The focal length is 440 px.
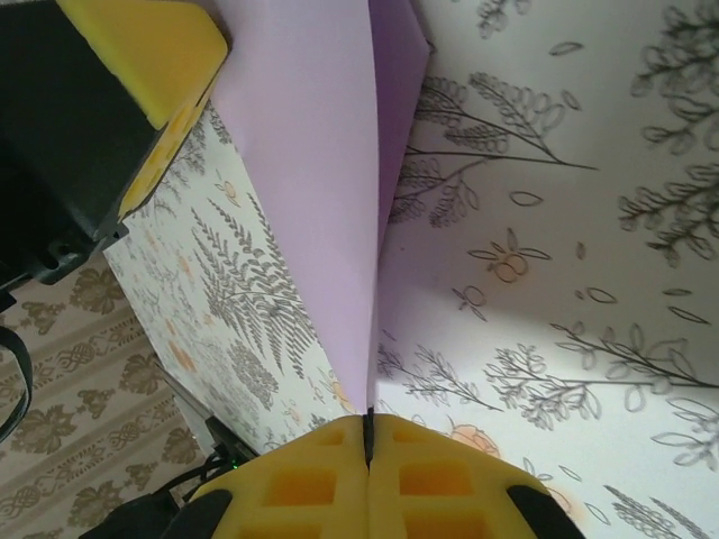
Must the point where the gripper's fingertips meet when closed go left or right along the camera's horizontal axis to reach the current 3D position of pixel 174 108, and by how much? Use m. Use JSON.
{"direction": "left", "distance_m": 0.051}

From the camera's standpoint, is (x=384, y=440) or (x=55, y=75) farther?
(x=55, y=75)

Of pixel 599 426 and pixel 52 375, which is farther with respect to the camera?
pixel 52 375

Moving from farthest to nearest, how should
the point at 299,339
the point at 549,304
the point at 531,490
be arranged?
the point at 299,339 > the point at 549,304 > the point at 531,490

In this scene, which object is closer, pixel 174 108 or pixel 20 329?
pixel 174 108

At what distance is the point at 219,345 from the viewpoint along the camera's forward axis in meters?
0.32

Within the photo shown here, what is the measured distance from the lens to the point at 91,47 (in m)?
0.11

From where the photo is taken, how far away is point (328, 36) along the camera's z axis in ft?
0.34

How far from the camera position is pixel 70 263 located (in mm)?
122

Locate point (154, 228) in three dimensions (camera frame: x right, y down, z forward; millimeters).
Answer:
(-145, -28, 304)

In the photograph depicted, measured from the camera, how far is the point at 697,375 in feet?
0.25

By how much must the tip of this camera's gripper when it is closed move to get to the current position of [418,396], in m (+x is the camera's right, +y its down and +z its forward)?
(0.018, 0.008, 0.056)

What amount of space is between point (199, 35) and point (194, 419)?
0.56 metres

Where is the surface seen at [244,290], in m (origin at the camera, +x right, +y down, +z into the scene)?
(-0.062, 0.011, 0.228)

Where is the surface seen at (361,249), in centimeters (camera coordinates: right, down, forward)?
(0.0, -0.6, 13.0)

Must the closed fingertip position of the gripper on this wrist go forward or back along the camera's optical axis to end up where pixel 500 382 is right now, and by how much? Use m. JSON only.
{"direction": "forward", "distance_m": 0.023}

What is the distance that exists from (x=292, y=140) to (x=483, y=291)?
72 mm

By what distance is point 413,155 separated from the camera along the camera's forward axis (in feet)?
0.34

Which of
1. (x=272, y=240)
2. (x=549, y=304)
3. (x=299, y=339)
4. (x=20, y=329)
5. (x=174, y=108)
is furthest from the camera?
(x=20, y=329)

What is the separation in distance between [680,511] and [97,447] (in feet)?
2.37

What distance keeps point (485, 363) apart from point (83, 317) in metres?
0.63

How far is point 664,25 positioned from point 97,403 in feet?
2.40

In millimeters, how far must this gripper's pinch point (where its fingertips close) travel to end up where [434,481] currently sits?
24

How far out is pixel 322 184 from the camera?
0.13 m

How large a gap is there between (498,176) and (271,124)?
79 mm

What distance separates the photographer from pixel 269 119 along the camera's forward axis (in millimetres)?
136

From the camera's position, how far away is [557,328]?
0.10 meters
